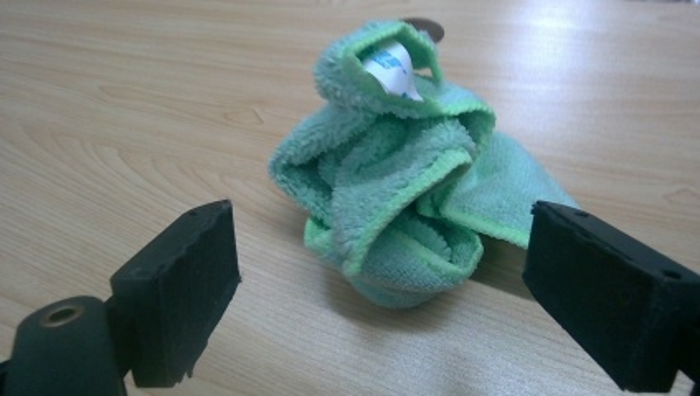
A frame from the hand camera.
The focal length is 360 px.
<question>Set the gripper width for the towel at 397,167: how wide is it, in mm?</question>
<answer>85 millimetres.</answer>
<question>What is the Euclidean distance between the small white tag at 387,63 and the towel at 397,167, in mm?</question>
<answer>35 millimetres.</answer>
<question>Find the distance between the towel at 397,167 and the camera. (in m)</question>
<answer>0.127 metres.</answer>
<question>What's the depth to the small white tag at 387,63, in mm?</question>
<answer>113 millimetres.</answer>
